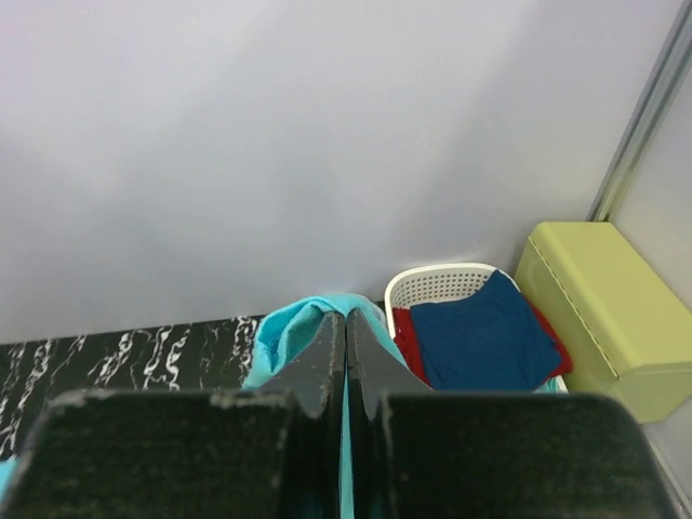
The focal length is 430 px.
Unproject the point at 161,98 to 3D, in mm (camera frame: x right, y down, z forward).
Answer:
(-236, -207, 526)

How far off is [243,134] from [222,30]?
130 millimetres

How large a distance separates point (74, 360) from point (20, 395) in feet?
0.32

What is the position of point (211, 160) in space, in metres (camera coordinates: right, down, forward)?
(-0.196, -0.146, 0.595)

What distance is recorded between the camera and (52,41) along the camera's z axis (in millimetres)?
469

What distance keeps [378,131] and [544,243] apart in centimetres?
32.6

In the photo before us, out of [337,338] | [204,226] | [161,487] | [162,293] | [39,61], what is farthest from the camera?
[162,293]

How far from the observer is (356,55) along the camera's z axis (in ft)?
1.69

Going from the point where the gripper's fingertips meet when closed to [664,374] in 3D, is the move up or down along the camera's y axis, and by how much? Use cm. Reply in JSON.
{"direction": "down", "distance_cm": 12.2}

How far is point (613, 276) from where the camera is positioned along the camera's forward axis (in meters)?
0.62

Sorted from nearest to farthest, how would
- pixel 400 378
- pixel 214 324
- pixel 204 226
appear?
pixel 400 378, pixel 204 226, pixel 214 324

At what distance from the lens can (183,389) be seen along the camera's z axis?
0.75 m

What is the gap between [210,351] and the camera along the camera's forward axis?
31.55 inches

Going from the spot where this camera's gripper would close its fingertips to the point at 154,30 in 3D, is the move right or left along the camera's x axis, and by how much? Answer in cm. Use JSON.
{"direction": "left", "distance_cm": 21.9}

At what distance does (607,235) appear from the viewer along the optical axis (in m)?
0.69

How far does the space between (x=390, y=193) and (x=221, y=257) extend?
31.2cm

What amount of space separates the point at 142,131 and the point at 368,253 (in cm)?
40.3

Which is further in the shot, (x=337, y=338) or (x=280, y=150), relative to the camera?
(x=280, y=150)

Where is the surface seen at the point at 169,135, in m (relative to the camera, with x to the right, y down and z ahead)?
(-0.241, -0.171, 0.561)

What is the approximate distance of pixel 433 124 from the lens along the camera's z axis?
0.59 meters

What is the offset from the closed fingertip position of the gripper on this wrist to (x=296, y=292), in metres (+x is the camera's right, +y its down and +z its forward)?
(-0.102, 0.035, 0.671)

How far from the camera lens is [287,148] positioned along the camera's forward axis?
595 millimetres

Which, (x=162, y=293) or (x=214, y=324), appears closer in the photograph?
(x=162, y=293)

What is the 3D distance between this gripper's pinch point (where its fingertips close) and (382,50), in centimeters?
46.1

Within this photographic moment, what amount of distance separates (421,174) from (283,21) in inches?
11.38

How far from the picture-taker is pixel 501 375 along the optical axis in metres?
0.65
